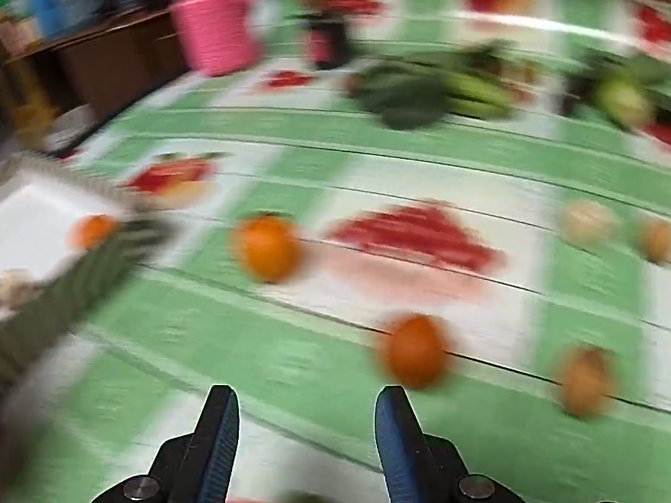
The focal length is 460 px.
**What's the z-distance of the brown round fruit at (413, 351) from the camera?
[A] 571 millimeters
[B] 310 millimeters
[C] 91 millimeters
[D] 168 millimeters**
[D]

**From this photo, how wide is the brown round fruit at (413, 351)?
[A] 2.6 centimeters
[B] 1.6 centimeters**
[A]

